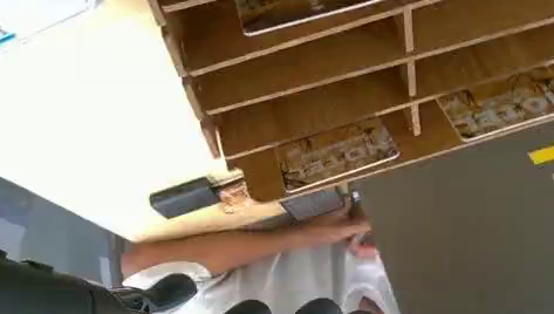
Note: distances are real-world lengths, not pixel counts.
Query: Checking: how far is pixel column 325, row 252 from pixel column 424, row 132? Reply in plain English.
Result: The vector from pixel column 325, row 252 to pixel column 424, row 132 has a length of 53.5 cm.
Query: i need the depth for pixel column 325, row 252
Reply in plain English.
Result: Along the camera's viewing axis, pixel column 325, row 252 is 78.6 cm out.
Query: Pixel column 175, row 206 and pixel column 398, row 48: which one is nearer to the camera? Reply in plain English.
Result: The nearer to the camera, of pixel column 175, row 206 and pixel column 398, row 48, is pixel column 398, row 48.
